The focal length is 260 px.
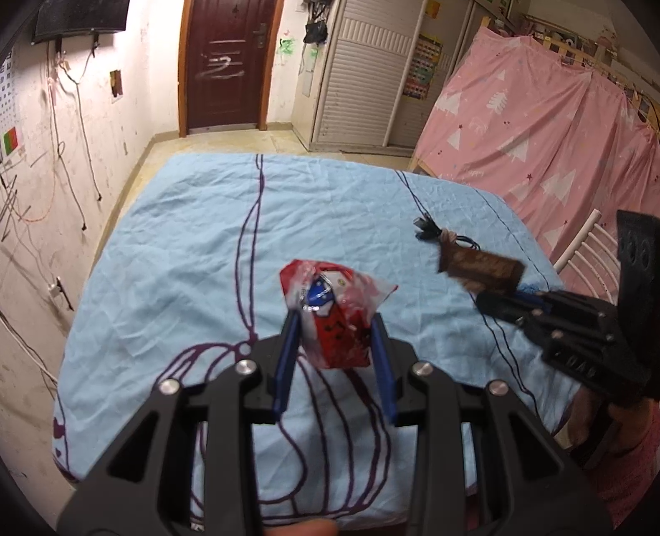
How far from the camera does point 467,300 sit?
0.21m

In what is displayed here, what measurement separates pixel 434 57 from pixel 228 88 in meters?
1.97

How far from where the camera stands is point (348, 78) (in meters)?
1.63

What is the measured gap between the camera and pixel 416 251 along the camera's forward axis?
248mm

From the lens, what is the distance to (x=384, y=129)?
83.65 inches

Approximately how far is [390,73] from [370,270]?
2.25 metres

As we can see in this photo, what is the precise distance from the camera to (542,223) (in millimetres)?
1034

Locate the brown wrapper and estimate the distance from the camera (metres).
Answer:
(481,268), 0.155 metres

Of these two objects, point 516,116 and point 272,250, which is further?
point 516,116

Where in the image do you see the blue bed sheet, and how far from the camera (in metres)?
(172,263), 0.176 metres

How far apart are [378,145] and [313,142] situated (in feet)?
2.17

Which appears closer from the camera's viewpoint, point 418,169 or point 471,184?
point 471,184

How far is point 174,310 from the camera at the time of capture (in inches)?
5.99

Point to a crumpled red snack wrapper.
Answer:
(337, 307)

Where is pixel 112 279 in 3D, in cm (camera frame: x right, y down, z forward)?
(-17.6, 1.1, 15.3)

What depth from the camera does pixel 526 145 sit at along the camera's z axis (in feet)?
3.42

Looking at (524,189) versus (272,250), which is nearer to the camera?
(272,250)

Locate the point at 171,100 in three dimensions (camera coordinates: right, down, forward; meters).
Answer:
(-1.487, -1.537, 1.672)

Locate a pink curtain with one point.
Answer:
[538, 134]

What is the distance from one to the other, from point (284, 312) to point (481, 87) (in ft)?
6.18

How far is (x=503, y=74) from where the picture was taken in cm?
99.7
